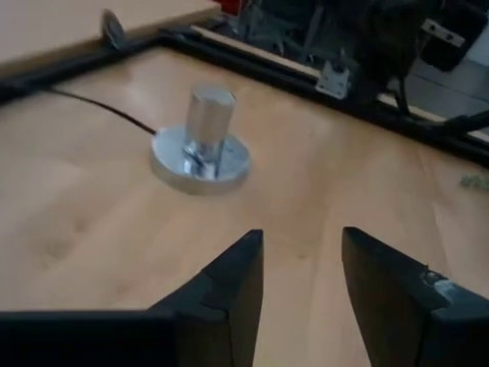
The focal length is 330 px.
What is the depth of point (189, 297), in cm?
6.2
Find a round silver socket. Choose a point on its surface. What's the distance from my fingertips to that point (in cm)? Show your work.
Where the fingertips would meet: at (302, 244), depth ≈ 11.0 cm
Round silver socket: at (202, 153), depth ≈ 31.8 cm
Forward = object depth - fingertip depth = 31.8 - 11.0 = 20.8 cm
Right of the fingertips ≈ -7.8 cm
Down from the fingertips ≈ -5.1 cm
Straight-line distance = sqrt(forward^2 + right^2 + down^2) = sqrt(20.8^2 + (-7.8)^2 + (-5.1)^2) = 22.8 cm
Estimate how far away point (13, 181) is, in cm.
25.9
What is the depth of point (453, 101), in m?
3.569
